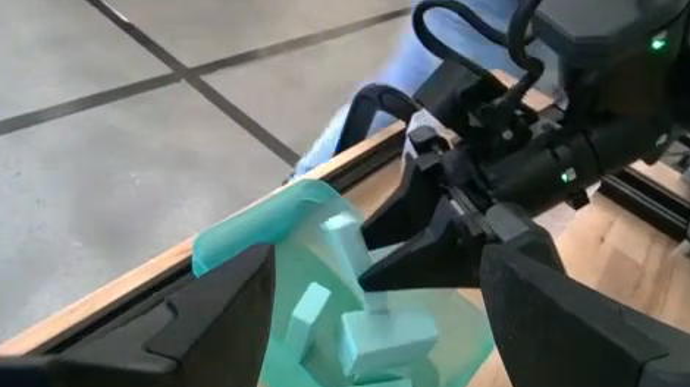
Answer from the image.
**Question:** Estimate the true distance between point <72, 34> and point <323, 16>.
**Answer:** 1.36 metres.

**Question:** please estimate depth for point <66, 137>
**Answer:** 1.57 metres.

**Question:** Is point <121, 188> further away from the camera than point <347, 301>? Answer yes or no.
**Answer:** Yes.

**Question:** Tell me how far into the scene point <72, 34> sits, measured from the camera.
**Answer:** 2.01 metres.

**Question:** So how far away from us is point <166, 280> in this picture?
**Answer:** 0.34 metres.

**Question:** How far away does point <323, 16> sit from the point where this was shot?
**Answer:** 2.80 metres.

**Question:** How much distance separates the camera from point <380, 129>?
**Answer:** 0.58 metres.

